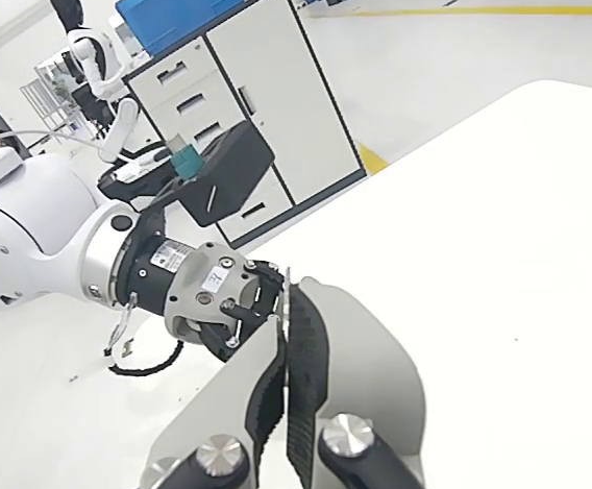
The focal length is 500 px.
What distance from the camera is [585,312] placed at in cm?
33.1

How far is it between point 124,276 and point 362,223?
303 mm

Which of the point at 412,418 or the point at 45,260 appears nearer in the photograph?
the point at 412,418

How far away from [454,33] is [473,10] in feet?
1.251

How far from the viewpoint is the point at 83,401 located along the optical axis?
212.3 centimetres

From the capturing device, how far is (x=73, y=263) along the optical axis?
34.2 centimetres

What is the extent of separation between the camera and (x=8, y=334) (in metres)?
3.371

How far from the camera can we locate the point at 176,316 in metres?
0.338

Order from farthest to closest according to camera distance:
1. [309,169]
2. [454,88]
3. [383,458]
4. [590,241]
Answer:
1. [454,88]
2. [309,169]
3. [590,241]
4. [383,458]

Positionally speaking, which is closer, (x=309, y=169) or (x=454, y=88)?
(x=309, y=169)

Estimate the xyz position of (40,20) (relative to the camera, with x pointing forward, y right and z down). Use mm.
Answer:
(6180, -3101, -2762)

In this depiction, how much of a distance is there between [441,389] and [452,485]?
0.073m

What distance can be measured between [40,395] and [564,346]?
8.677 feet

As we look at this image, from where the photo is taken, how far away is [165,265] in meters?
0.349

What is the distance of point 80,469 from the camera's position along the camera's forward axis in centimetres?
172.9

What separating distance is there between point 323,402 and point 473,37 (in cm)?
392.3

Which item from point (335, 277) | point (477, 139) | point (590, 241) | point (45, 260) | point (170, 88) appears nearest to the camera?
point (45, 260)

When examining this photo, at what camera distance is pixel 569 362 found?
304 millimetres

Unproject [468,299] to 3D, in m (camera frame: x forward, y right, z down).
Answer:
(0.391, 0.133, 0.041)

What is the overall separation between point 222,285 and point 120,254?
74mm

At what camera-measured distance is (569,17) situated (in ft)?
9.935

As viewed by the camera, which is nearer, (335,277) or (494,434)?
(494,434)

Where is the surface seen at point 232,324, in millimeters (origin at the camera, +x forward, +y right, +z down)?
(339, -41, 53)
